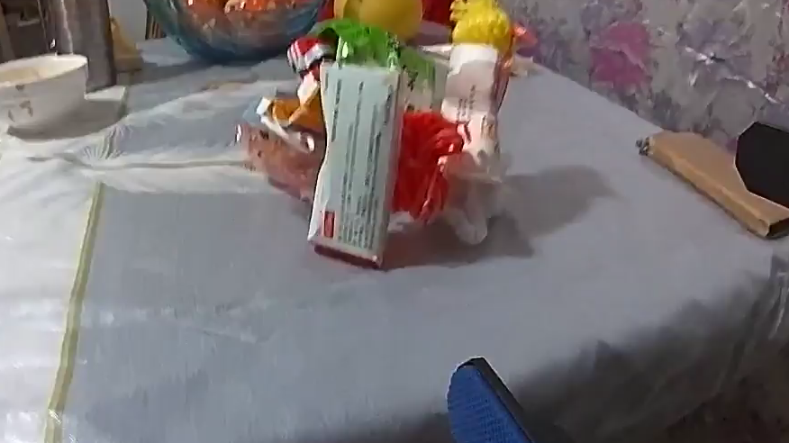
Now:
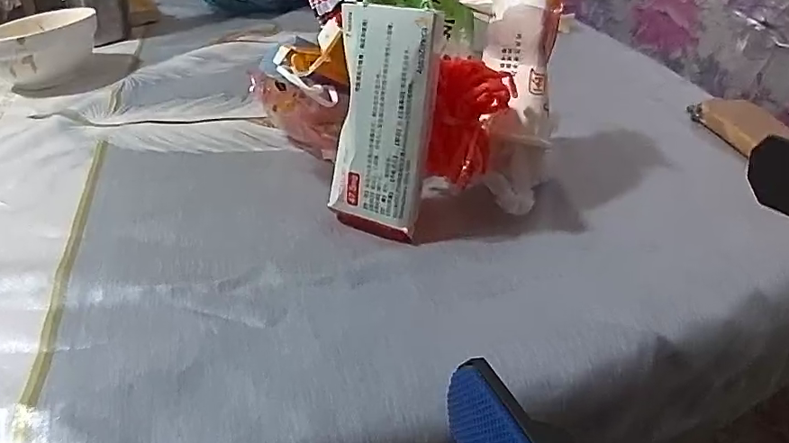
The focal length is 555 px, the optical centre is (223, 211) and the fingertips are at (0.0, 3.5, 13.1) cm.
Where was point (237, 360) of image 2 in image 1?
[235, 369]
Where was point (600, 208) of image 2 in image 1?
[548, 235]
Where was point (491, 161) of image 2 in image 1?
[449, 198]
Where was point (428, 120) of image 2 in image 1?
[393, 164]
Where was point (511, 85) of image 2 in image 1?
[465, 132]
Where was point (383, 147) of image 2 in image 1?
[355, 188]
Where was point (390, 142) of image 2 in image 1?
[361, 184]
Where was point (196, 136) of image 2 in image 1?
[186, 179]
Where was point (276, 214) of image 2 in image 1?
[262, 247]
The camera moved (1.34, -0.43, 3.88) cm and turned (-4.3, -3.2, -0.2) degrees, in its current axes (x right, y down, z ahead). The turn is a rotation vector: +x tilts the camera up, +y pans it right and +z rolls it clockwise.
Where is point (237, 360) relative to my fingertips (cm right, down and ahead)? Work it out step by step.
Match in image 1: (235, 369)
Lens distortion: small
Without the rotation = (235, 369) rotated by (4.3, 3.2, 0.2) degrees = (265, 325)
Parallax in y = 325 − 360 = -35 px
Pixels from centre = 325 − 211 = 114 px
Depth = (focal length × move down − pixels from centre × move ahead) ÷ parallax = (555 × (-0.43) − 114 × 3.88) ÷ (-35) = (-238.65 − 442.32) ÷ (-35) = -680.97 ÷ (-35) = 19.5 cm
Right of the camera ≈ 0.5 cm
Down from the camera ≈ 5.4 cm
From the fingertips = (right, down, depth) − fingertips = (0.5, 5.4, 19.5) − (0.0, 3.5, 13.1) = (0.5, 1.9, 6.4) cm
Between the fingers? no
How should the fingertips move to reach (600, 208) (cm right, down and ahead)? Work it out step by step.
Match in image 1: (548, 235)
Lens distortion: too large to triangulate
Depth by eye ≈ 25.9 cm
Right of the camera ≈ 21.1 cm
Down from the camera ≈ -0.2 cm
From the fingertips = (right, down, depth) − fingertips = (21.1, -0.2, 25.9) − (0.0, 3.5, 13.1) = (21.1, -3.7, 12.8) cm
Between the fingers? no
